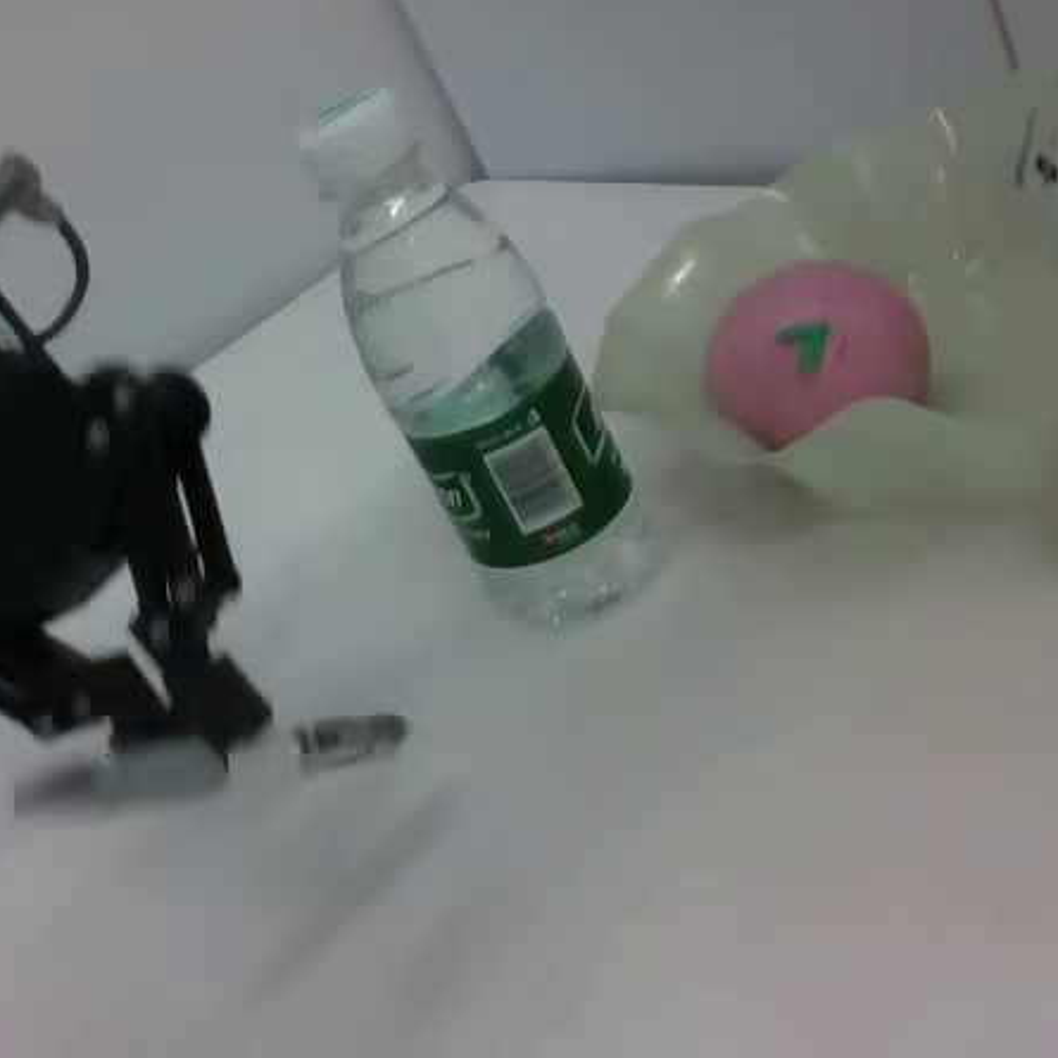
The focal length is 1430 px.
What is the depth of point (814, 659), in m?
0.399
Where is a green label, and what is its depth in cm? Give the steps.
Pixel: (533, 481)
Endpoints: (449, 515), (608, 434)
Apparent size = √((608 − 449)² + (515 − 434)²) = 178 px
Physical size ≈ 5.5 cm
Distance from the camera = focal length × physical size ÷ apparent size = 1430 × 5.5 ÷ 178 = 44.2 cm
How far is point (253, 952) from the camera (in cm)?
41.1
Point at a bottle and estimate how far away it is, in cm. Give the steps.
Pixel: (469, 362)
Endpoints: (341, 103), (595, 611)
Apparent size = √((595 − 341)² + (611 − 103)²) = 568 px
Physical size ≈ 17.7 cm
Distance from the camera = focal length × physical size ÷ apparent size = 1430 × 17.7 ÷ 568 = 44.6 cm
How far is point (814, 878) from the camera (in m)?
0.338
